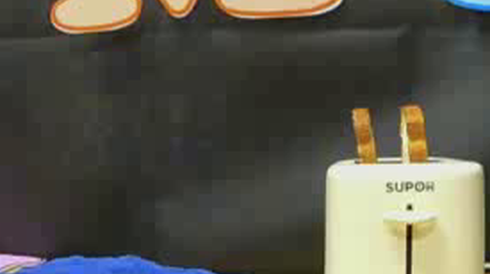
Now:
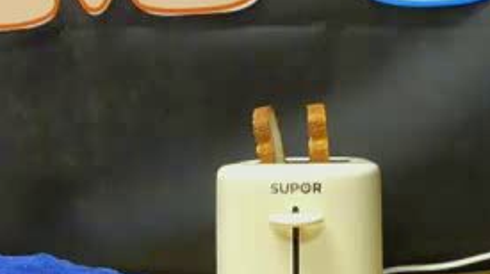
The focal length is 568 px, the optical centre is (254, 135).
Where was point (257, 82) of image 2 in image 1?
[341, 85]
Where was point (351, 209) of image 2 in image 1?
[460, 207]
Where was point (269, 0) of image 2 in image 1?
[352, 4]
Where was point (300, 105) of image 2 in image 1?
[393, 107]
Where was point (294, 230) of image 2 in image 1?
[408, 227]
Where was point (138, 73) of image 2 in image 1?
[221, 76]
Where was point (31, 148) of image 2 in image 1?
[112, 150]
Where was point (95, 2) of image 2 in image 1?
[179, 5]
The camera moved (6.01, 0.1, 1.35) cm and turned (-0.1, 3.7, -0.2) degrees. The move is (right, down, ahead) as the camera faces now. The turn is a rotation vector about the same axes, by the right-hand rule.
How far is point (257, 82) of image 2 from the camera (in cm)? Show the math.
In image 1: (341, 85)
Lens distortion: too large to triangulate
Estimated depth ≈ 67.6 cm
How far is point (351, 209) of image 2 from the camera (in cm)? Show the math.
In image 1: (460, 207)
Lens distortion: too large to triangulate
Estimated depth ≈ 40.3 cm
